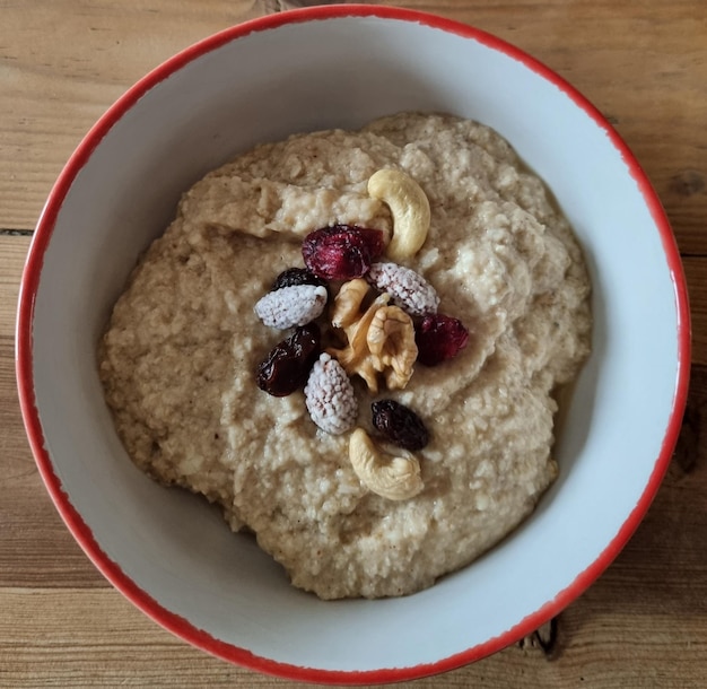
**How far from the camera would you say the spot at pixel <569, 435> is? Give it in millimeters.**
297 mm.

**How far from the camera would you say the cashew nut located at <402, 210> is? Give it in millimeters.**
280 mm.

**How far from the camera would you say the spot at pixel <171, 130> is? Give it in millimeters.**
284 mm.

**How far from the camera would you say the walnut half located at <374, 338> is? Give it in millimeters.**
270 mm.

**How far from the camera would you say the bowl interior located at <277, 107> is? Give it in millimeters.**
297 mm.

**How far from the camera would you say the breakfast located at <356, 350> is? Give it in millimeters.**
275 mm.

